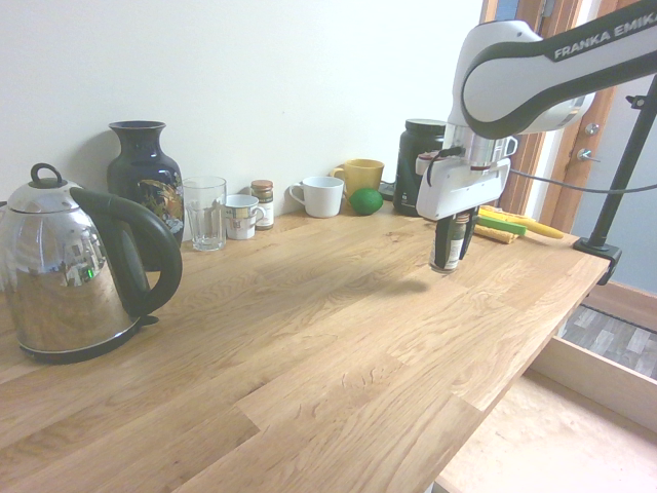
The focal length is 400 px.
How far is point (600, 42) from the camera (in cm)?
35.9
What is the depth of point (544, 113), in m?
0.438
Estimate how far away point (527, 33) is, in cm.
50.0
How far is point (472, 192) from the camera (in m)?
0.616
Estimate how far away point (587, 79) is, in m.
0.372
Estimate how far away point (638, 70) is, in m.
0.348
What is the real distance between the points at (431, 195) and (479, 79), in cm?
16.9
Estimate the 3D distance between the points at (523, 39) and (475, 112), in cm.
14.2
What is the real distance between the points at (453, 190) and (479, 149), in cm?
6.6
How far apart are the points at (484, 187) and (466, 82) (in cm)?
22.2
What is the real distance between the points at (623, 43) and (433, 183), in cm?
25.2
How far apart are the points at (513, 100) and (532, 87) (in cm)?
2.0
